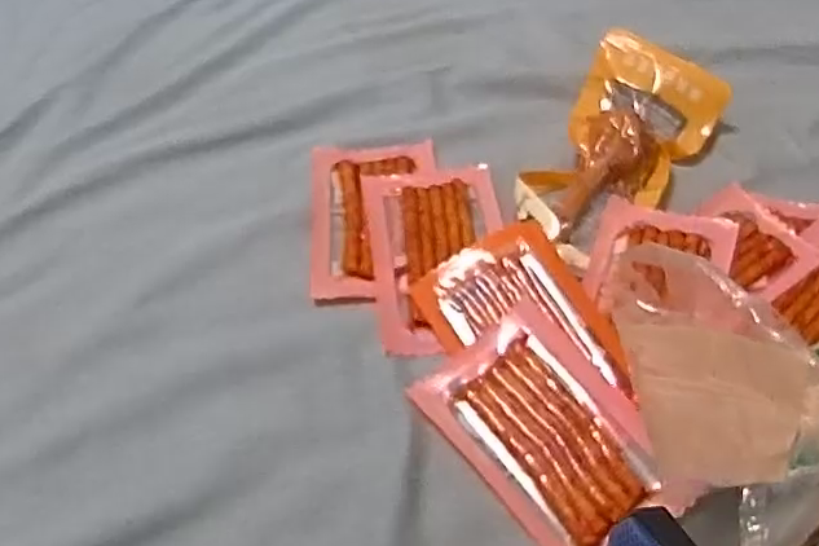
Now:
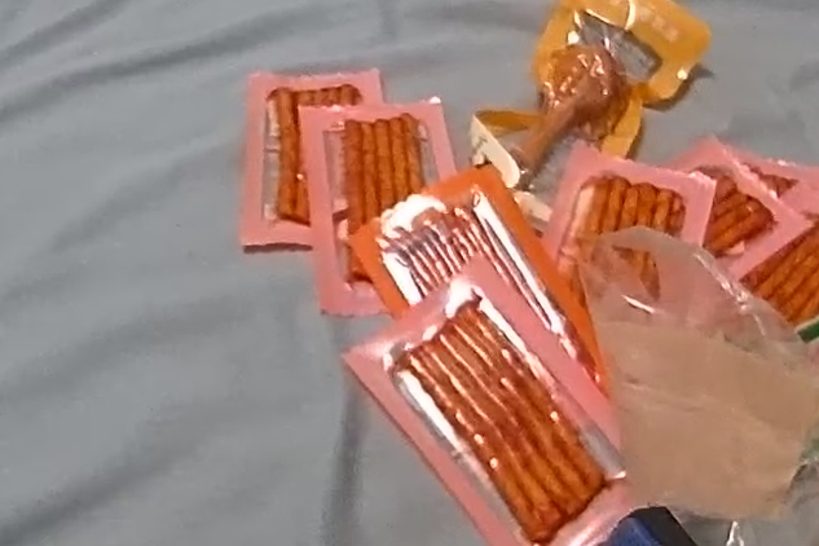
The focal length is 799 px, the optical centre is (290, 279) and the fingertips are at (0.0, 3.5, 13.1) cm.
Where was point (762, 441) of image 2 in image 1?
[765, 412]
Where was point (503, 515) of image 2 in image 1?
[553, 524]
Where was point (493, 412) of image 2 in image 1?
[542, 434]
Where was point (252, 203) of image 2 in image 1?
[321, 262]
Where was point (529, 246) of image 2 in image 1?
[571, 290]
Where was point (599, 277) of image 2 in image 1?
[620, 292]
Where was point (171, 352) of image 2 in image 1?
[245, 391]
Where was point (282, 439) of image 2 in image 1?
[349, 463]
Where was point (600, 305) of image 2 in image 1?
[622, 316]
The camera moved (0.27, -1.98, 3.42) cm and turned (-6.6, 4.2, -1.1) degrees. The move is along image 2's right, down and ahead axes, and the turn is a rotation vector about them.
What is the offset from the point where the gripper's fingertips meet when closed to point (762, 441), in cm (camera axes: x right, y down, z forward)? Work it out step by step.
Same point in image 1: (765, 412)
Lens distortion: large, but it has little effect on this depth
Corrected for the turn = (765, 412) rotated by (6.6, -4.2, 1.1) degrees = (682, 323)
Shift in y = 323 - 441 = -118 px
Pixels from centre = 323 - 279 = 44 px
Depth = (focal length * move down - pixels from centre * move ahead) / shift = (799 * (-1.98) - 44 * 3.42) / (-118) = (-1582.02 - 150.48) / (-118) = -1732.5 / (-118) = 14.7 cm
Right of the camera ~ 10.1 cm
Down from the camera ~ 3.5 cm
From the fingertips = (right, down, depth) - fingertips = (10.1, 3.5, 14.7) - (0.0, 3.5, 13.1) = (10.1, 0.0, 1.6) cm
Would the fingertips close on that exact spot? no
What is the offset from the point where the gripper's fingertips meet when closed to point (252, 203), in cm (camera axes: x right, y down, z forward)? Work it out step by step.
Same point in image 1: (321, 262)
Lens distortion: small
Corrected for the turn = (321, 262) rotated by (6.6, -4.2, 1.1) degrees = (264, 169)
Shift in y = 169 - 203 = -34 px
Pixels from centre = 169 - 279 = -110 px
Depth = (focal length * move down - pixels from centre * move ahead) / shift = (799 * (-1.98) - (-110) * 3.42) / (-34) = (-1582.02 - (-376.2)) / (-34) = -1205.82 / (-34) = 35.5 cm
Right of the camera = (x - centre x) * depth / focal length = (252 - 290) * 35.5 / 799 = -1.7 cm
Down from the camera = (y - centre y) * depth / focal length = (203 - 279) * 35.5 / 799 = -3.4 cm
From the fingertips = (right, down, depth) - fingertips = (-1.7, -3.4, 35.5) - (0.0, 3.5, 13.1) = (-1.7, -6.9, 22.4) cm
Would the fingertips close on that exact spot? no
